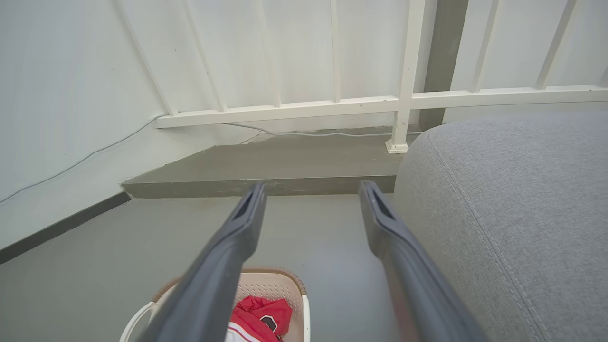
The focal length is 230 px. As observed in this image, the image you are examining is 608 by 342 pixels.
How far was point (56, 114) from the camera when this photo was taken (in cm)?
64.4

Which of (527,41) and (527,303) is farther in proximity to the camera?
(527,41)

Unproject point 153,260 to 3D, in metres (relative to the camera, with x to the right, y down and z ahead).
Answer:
(-0.419, 0.255, 0.633)

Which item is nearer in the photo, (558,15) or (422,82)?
(558,15)

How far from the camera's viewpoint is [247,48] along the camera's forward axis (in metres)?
0.868

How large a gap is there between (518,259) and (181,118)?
0.903 meters

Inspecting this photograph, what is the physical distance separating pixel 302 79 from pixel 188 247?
0.714m

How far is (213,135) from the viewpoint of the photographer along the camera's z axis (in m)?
0.980

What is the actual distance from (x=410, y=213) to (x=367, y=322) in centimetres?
24.6

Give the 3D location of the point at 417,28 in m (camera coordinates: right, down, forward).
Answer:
(0.291, -0.361, 0.589)

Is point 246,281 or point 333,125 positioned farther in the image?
point 333,125

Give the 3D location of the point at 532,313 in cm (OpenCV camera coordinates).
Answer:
(18.0, 11.5, 17.3)

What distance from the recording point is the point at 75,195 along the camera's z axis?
757mm

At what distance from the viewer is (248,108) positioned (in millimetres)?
785

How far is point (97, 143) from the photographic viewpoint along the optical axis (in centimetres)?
73.7

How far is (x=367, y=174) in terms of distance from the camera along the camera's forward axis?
0.713 metres

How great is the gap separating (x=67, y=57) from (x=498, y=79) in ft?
4.155

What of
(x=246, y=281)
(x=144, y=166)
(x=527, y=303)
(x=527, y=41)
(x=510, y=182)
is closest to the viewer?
(x=527, y=303)

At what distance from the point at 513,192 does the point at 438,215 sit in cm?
8.4

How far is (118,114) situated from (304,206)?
678 mm

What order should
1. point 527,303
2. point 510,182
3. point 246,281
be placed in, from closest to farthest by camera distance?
point 527,303 < point 510,182 < point 246,281

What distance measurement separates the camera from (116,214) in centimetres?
80.8

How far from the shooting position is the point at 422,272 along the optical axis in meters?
0.064
